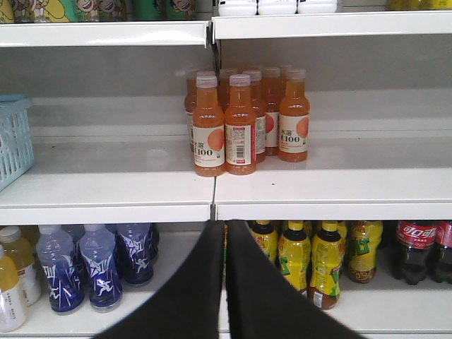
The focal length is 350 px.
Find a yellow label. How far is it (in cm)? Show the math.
Pixel: (294, 254)
Edges: (279, 262), (308, 264)
Size in the image = sqrt((308 - 279)^2 + (264 - 262)^2) = 29 px
Real size ≈ 6.0 cm
Distance = focal length * real size / size in the image = 350 * 6.0 / 29 = 72.4 cm
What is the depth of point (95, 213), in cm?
61.0
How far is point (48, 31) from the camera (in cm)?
49.5
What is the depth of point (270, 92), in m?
0.764
